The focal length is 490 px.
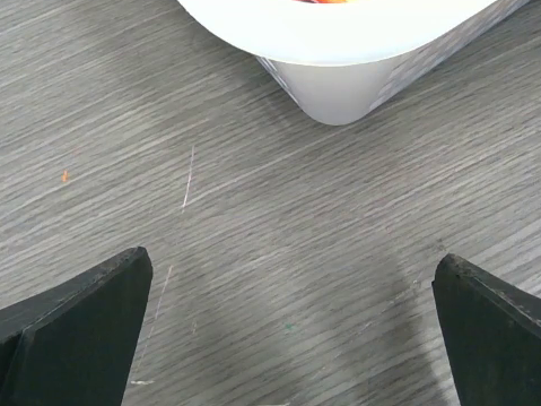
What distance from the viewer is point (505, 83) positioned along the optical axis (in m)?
0.21

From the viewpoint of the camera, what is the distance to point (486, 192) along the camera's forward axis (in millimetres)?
190

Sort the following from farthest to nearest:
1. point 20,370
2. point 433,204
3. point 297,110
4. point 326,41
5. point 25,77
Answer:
point 25,77 > point 297,110 > point 433,204 > point 326,41 > point 20,370

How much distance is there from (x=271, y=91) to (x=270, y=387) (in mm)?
124

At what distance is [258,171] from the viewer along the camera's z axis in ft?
0.67

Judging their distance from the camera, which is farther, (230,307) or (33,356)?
(230,307)

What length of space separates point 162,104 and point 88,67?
0.145 feet

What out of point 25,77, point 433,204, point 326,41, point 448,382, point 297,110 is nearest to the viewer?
point 326,41

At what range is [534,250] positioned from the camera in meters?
0.18

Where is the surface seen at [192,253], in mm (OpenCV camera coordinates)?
(-30, 20, 195)

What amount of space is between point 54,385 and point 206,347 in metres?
0.09

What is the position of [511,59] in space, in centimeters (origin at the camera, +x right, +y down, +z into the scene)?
(10.8, -6.4, 21.2)

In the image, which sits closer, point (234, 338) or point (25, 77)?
point (234, 338)

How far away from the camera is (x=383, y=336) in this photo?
6.86 inches

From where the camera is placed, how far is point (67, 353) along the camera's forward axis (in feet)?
0.33

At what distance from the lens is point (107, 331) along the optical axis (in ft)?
0.40

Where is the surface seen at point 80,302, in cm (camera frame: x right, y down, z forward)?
(-4.1, 2.1, 10.8)

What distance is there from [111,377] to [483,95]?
180mm

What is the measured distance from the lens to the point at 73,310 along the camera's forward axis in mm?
104

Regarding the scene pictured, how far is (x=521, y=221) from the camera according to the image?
18.4 centimetres

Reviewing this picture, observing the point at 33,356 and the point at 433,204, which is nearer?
the point at 33,356

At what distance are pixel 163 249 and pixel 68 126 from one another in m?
0.08

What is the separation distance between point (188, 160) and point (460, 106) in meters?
0.12
